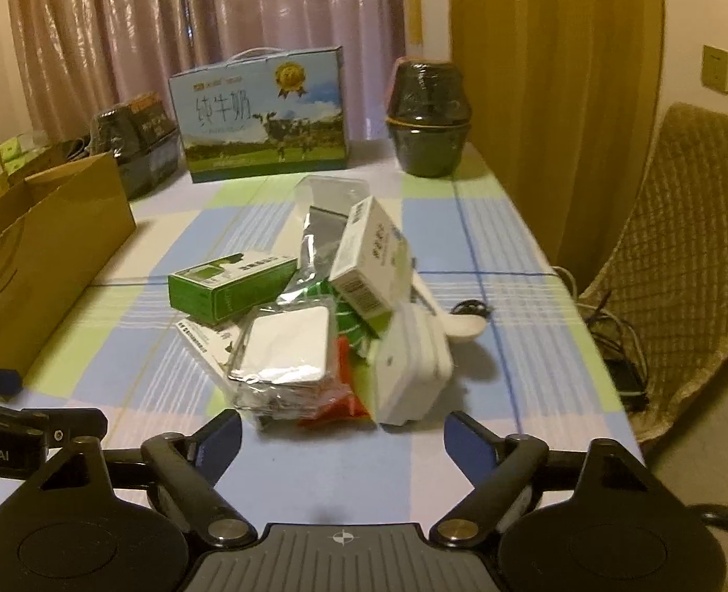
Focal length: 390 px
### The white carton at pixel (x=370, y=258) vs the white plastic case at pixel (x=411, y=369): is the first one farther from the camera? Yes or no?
yes

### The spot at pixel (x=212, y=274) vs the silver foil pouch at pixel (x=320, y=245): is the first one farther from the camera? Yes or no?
no

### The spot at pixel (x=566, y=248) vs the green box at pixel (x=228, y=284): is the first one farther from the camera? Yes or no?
yes

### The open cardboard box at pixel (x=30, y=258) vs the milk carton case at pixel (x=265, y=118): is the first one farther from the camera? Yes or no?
no

